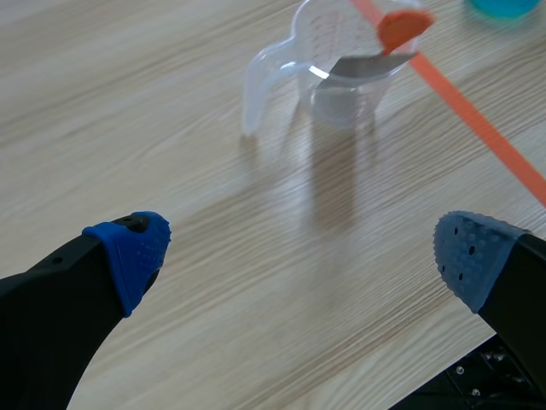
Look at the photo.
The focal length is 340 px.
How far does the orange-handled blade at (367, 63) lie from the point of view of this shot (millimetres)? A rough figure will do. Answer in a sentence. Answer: Measured from the camera, the orange-handled blade at (367, 63) is 232 millimeters away.
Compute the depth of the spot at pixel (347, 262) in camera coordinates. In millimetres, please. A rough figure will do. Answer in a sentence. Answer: From the lens, the spot at pixel (347, 262) is about 273 millimeters away.
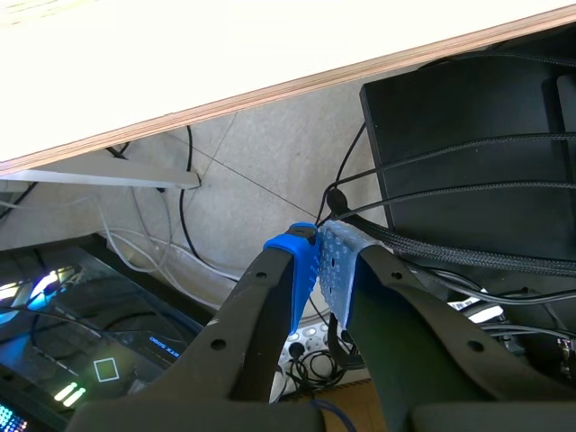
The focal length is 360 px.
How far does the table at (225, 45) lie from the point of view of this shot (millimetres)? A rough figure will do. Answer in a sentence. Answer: Measured from the camera, the table at (225, 45) is 101 millimeters away.
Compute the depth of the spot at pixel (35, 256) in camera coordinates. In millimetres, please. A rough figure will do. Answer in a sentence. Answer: From the lens, the spot at pixel (35, 256) is about 756 millimeters away.
